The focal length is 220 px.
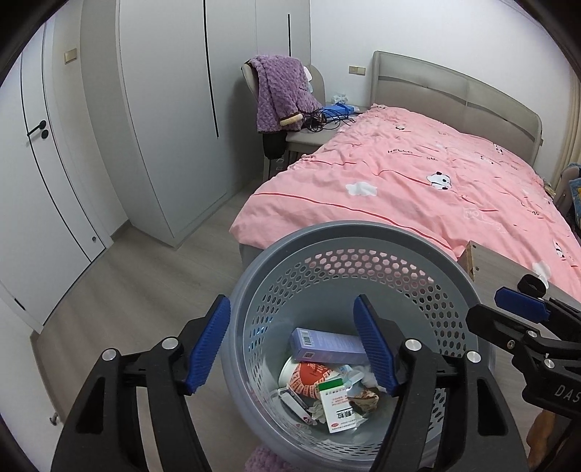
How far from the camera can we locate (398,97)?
1.528m

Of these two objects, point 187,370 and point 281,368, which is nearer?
point 187,370

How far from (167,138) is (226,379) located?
3.628 ft

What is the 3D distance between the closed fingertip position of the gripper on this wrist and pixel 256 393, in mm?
83

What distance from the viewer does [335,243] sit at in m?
0.267

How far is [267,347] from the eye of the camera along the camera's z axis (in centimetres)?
25.7

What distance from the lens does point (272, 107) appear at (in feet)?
3.224

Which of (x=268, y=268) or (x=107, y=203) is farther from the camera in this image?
(x=107, y=203)

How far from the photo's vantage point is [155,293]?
95.2 cm

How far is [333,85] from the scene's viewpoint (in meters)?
1.900

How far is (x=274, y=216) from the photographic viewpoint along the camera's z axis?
0.517 metres

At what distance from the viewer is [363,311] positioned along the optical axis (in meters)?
0.101

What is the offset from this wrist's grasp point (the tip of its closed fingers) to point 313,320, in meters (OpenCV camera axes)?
(0.035, 0.080, 0.209)

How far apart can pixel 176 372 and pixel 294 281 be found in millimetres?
214

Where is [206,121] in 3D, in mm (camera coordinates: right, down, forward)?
(-473, -703, 1032)

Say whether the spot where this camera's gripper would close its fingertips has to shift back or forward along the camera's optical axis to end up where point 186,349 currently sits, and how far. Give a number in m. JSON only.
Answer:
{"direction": "back", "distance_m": 0.058}

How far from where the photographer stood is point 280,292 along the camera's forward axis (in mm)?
258

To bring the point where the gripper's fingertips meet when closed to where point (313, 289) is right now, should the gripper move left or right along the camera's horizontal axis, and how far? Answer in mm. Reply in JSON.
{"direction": "right", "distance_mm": 30}

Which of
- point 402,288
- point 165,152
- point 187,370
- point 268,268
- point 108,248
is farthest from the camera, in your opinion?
point 108,248

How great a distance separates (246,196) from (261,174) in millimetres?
316

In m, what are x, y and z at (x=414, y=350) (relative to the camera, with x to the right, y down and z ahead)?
(0.045, 0.038, 0.067)

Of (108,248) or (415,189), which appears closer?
(415,189)

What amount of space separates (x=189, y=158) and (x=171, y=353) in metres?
1.216

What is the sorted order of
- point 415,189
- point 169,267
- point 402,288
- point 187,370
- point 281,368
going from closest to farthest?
point 187,370, point 402,288, point 281,368, point 415,189, point 169,267

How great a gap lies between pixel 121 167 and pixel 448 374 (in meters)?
1.386

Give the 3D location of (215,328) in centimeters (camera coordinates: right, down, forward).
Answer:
(-3.5, 3.6, 9.2)
